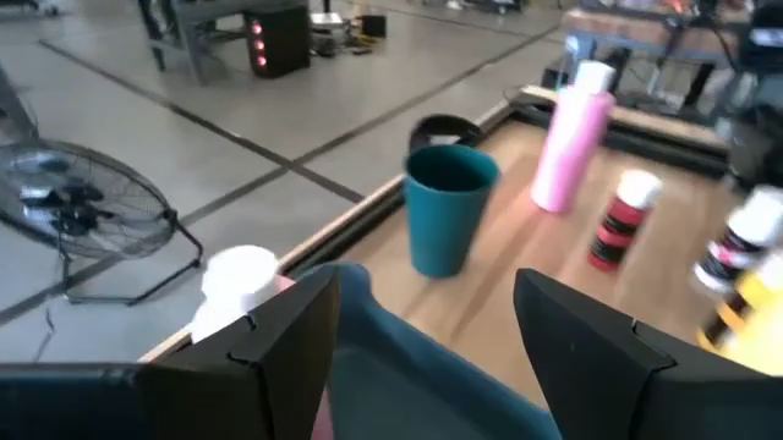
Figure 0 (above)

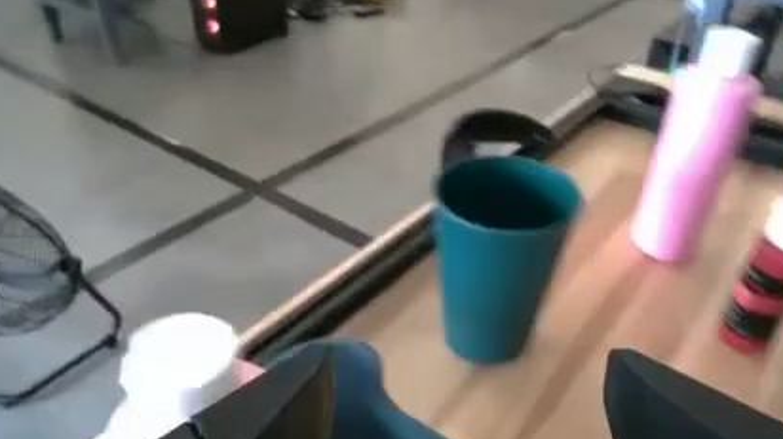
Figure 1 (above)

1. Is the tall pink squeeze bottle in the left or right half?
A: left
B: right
B
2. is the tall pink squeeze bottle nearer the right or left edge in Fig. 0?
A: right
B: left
A
